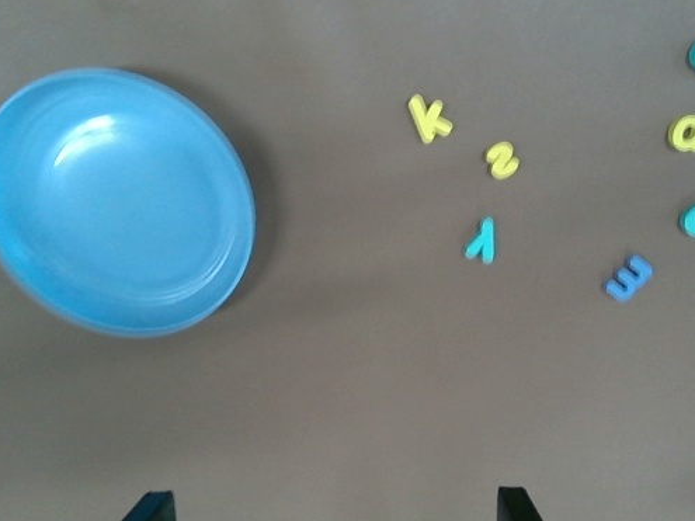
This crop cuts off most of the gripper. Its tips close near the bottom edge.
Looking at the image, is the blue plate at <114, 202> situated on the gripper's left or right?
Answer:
left
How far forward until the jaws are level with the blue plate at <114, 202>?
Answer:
10.0 inches
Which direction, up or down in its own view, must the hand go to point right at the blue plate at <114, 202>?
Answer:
up
